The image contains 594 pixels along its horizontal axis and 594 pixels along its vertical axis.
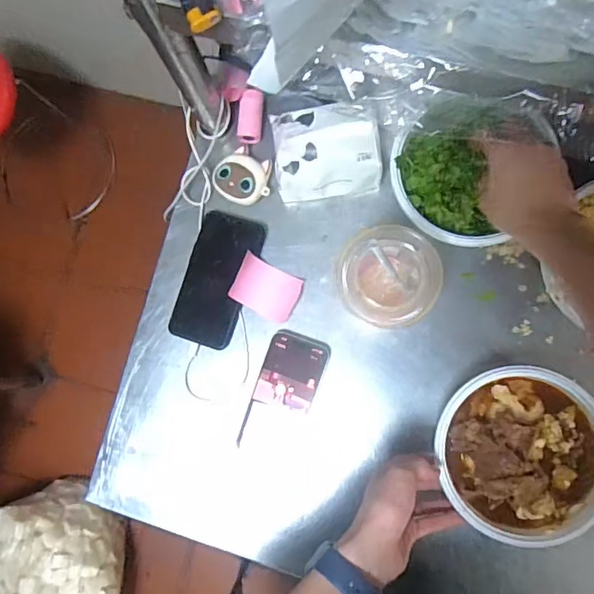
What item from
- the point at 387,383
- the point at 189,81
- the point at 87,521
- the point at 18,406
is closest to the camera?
the point at 189,81

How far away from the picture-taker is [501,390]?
520mm

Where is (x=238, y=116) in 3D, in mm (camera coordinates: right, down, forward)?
(-73, -224, 628)

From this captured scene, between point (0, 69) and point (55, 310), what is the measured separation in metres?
0.69

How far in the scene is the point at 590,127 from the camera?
0.36 metres

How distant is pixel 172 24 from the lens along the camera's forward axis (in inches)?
17.41

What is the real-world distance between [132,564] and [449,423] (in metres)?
1.16

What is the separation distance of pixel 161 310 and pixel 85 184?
111.8 cm

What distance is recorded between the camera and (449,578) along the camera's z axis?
56.8 centimetres

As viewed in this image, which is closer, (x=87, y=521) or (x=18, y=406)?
(x=87, y=521)

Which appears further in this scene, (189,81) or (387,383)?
(387,383)

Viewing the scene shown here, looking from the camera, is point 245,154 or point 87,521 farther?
point 87,521

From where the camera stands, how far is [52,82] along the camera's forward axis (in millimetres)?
1425

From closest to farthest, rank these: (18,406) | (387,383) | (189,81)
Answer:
(189,81) < (387,383) < (18,406)

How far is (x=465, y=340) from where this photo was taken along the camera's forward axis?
0.58 metres

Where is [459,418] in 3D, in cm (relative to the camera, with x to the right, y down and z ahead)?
(16.9, 12.6, 52.7)

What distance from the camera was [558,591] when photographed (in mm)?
559

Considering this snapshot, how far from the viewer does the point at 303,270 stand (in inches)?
24.16

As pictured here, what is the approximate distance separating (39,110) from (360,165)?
1283 millimetres

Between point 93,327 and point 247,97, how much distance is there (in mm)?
1200

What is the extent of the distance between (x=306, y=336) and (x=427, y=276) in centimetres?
17.6

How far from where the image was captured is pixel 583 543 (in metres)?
0.56

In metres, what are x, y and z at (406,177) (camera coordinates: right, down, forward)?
(0.122, -0.133, 0.566)
